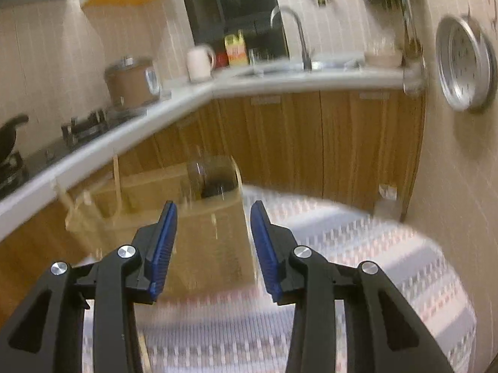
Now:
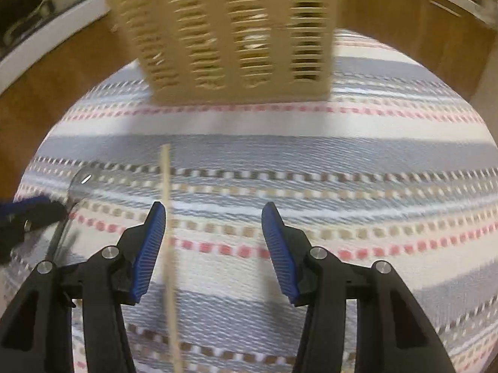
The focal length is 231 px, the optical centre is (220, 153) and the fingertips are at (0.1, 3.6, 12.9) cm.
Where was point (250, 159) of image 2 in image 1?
[202, 339]
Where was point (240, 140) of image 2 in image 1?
[193, 325]
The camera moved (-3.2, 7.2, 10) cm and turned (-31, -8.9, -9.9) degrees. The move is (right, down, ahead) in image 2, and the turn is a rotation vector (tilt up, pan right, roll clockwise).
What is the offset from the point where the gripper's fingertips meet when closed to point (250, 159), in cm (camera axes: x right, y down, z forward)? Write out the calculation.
Match in image 1: (202, 339)
Lens distortion: too large to triangulate
Depth ≈ 18.1 cm
Right of the camera = (x - centre x) · depth / focal length = (250 - 220) · 18.1 / 231 = 2.4 cm
Down from the camera = (y - centre y) · depth / focal length = (159 - 153) · 18.1 / 231 = 0.5 cm
From the fingertips = (right, down, depth) - fingertips = (2.4, 0.5, 18.1) - (0.1, 3.6, 12.9) = (2.3, -3.1, 5.2) cm
Would the fingertips close on that exact spot? no
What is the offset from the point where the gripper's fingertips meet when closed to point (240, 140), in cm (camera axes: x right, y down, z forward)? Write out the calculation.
Match in image 1: (193, 325)
Lens distortion: too large to triangulate
Depth ≈ 19.6 cm
Right of the camera = (x - centre x) · depth / focal length = (240 - 220) · 19.6 / 231 = 1.7 cm
Down from the camera = (y - centre y) · depth / focal length = (140 - 153) · 19.6 / 231 = -1.1 cm
From the fingertips = (right, down, depth) - fingertips = (1.7, -1.1, 19.6) - (0.1, 3.6, 12.9) = (1.6, -4.7, 6.7) cm
Would the fingertips close on that exact spot? no
